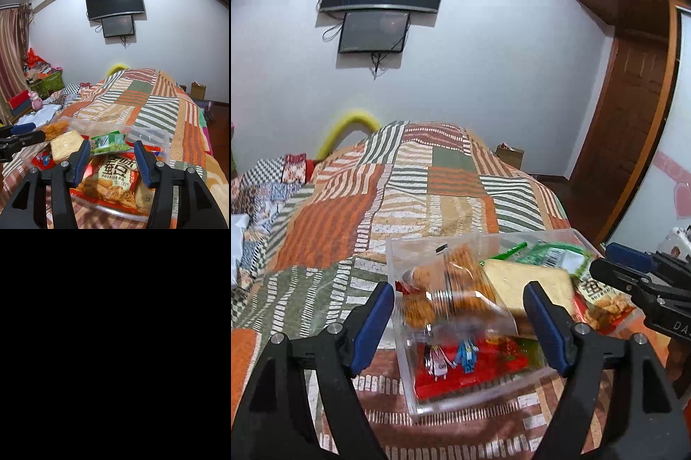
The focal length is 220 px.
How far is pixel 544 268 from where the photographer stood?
6.75 inches

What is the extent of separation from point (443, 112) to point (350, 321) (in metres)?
1.545

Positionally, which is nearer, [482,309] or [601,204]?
[482,309]

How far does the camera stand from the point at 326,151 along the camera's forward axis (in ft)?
3.909

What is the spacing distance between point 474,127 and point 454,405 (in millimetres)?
1677

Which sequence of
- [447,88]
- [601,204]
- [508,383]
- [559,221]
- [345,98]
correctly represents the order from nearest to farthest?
[508,383] < [559,221] < [345,98] < [447,88] < [601,204]

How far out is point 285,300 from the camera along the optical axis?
182 mm

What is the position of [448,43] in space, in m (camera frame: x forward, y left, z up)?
(1.017, 0.077, 1.204)

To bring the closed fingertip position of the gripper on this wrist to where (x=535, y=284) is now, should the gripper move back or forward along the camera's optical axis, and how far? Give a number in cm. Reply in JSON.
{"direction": "back", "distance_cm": 2.6}

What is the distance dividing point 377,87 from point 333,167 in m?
0.966

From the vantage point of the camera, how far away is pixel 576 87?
1.506 m

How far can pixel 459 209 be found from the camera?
0.352 meters

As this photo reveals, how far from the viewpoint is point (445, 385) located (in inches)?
4.69

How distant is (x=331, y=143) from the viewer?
1169 millimetres

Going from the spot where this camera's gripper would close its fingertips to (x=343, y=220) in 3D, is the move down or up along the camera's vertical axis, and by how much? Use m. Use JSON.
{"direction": "up", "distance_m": 0.047}

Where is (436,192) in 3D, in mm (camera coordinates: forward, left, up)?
(396, 45, 68)

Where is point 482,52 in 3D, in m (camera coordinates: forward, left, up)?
(1.121, -0.147, 1.217)

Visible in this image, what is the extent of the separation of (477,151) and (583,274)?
509mm

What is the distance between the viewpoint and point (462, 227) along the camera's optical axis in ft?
1.031

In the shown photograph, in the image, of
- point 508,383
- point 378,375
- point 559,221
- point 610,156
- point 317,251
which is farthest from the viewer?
point 610,156

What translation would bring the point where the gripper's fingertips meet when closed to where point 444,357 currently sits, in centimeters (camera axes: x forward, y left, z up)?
(0.0, 1.1, -5.4)

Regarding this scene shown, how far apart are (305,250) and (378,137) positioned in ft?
1.329

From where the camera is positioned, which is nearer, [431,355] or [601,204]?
[431,355]

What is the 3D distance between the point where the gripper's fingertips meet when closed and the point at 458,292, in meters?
0.008

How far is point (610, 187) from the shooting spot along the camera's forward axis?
5.441 feet

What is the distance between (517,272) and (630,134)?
6.790ft

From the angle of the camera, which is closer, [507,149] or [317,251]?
[317,251]
